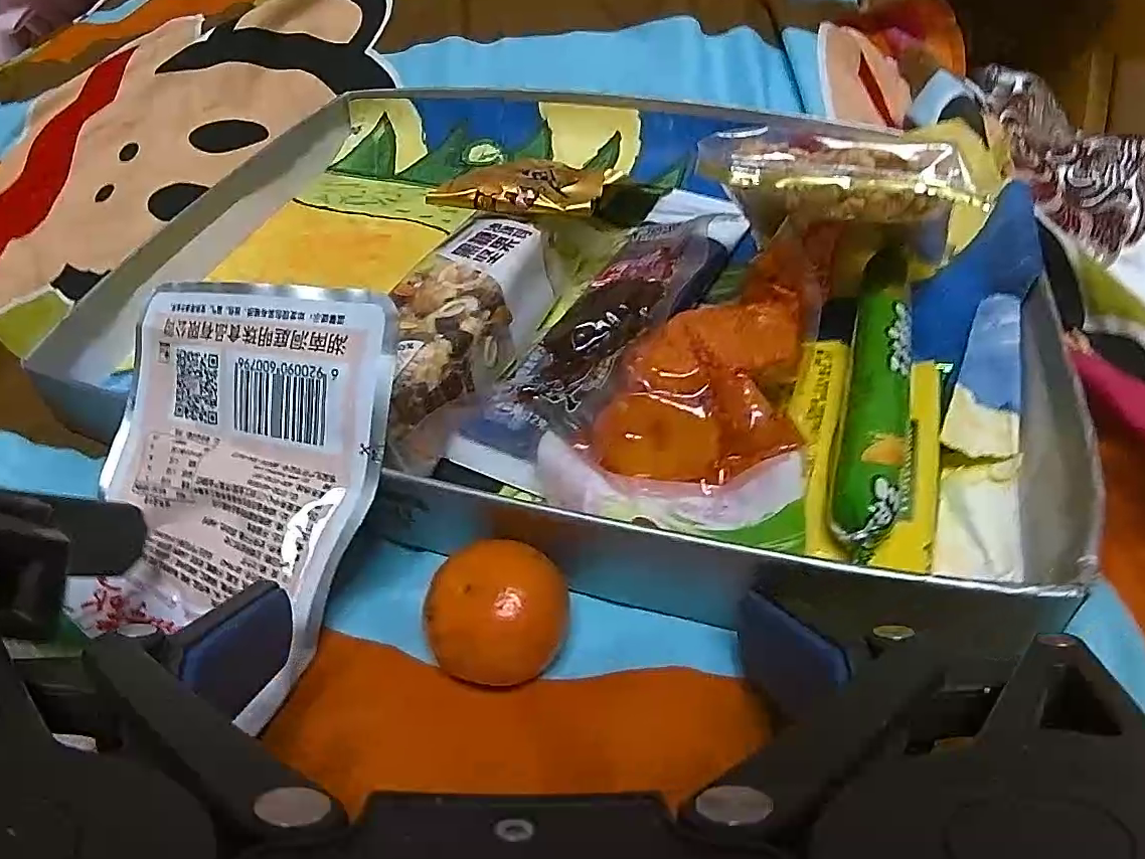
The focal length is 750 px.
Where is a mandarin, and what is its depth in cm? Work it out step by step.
Position in the image: (495, 610)
Endpoints: (496, 539), (496, 689)
Apparent size = 689 - 539 = 150 px
Actual size ≈ 3.4 cm
Distance from the camera = focal length * actual size / apparent size = 750 * 3.4 / 150 = 17.0 cm
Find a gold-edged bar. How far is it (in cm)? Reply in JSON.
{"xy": [838, 182], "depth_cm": 19.5}
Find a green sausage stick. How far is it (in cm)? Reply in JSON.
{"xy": [873, 408], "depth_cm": 17.6}
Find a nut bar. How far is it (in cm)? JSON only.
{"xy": [451, 318], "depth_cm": 23.0}
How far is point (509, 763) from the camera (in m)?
0.141
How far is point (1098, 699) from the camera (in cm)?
6.4
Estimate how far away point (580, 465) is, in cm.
19.3
